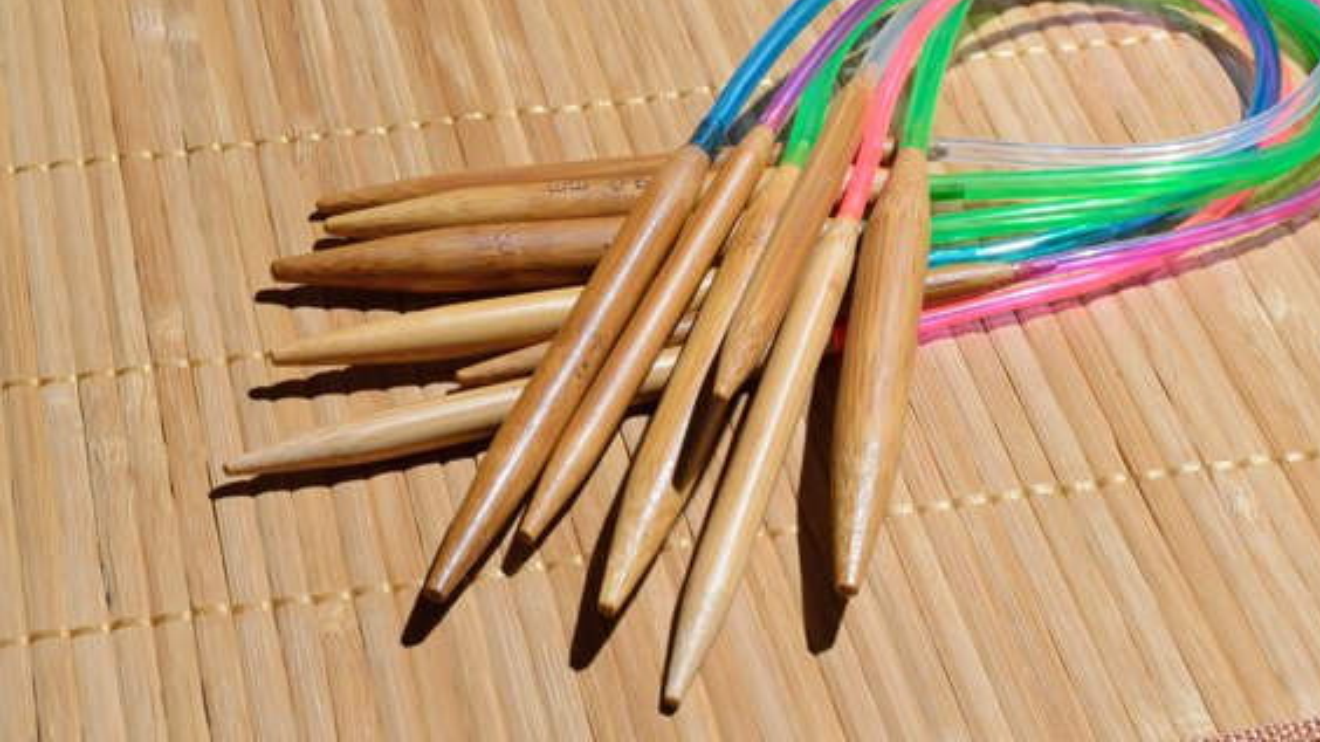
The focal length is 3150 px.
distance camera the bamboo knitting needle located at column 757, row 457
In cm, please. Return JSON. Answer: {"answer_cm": 60.8}
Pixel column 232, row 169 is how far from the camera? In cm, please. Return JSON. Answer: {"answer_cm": 68.2}
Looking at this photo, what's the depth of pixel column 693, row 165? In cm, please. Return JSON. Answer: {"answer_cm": 65.1}
